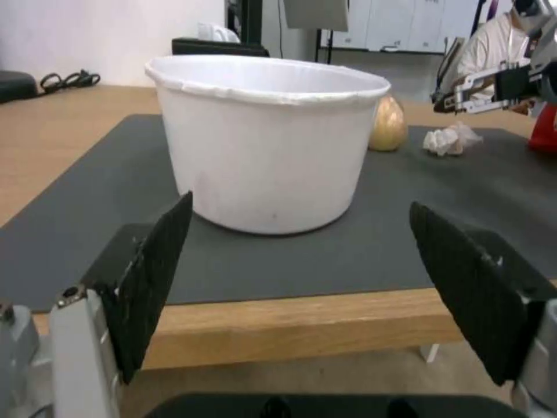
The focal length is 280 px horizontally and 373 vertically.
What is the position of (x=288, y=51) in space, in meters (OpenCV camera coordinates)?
(0.111, -1.174, 2.797)

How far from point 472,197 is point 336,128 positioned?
0.221 m

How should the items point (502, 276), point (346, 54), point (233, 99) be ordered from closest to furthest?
point (502, 276), point (233, 99), point (346, 54)

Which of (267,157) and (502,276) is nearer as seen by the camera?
(502,276)

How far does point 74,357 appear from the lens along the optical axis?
0.064m

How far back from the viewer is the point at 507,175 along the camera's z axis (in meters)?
0.391

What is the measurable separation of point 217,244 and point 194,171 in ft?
0.164

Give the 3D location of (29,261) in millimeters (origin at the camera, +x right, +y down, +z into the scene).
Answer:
(-182, 29, 205)

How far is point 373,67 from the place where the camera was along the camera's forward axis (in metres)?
2.937

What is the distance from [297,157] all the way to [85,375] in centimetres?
17.5

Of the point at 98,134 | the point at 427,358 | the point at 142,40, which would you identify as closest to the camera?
the point at 98,134

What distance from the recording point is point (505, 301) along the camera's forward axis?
78 millimetres

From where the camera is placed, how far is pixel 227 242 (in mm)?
243

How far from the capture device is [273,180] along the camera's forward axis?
0.222m

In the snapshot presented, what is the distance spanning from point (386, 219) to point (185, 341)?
20.9 cm

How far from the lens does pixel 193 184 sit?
243mm

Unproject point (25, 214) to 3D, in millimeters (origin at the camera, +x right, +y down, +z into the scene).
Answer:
(-224, 4, 248)

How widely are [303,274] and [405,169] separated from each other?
0.250m

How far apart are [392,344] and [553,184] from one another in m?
0.346

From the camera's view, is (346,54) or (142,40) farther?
(346,54)

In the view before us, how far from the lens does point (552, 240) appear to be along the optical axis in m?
0.266

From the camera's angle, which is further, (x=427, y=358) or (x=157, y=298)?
(x=427, y=358)

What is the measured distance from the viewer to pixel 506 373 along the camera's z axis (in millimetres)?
80
